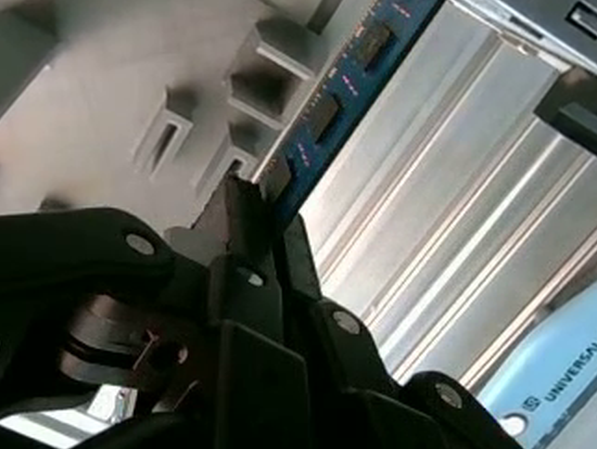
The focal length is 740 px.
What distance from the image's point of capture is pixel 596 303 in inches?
16.14

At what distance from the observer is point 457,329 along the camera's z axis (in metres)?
0.448

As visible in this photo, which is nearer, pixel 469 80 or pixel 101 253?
pixel 101 253

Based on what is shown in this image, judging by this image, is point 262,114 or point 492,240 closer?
point 262,114

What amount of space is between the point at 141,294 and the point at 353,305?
1.081 ft

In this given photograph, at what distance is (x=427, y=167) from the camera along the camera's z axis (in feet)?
1.314

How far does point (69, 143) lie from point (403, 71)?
0.170 metres

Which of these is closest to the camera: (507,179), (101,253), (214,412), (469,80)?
(214,412)

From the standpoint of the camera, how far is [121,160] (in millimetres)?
374

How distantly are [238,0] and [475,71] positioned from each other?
12.2cm

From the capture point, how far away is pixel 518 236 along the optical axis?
0.424 m

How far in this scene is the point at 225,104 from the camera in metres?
0.368

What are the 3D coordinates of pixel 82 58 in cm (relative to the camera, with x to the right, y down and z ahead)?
(-10.4, -8.0, 35.0)

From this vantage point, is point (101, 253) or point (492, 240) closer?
point (101, 253)

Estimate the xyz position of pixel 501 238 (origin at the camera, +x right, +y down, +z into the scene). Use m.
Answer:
(0.111, 0.008, 0.424)

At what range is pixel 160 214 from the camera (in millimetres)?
390

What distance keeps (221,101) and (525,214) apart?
0.582 ft

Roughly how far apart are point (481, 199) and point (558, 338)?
87 mm

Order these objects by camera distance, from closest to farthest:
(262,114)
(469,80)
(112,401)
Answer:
(262,114) → (469,80) → (112,401)

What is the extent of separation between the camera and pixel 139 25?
1.141ft

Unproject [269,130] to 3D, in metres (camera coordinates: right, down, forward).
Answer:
(-0.015, -0.047, 0.378)

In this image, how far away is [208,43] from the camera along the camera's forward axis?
35.6 cm

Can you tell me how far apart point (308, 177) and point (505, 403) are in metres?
0.320
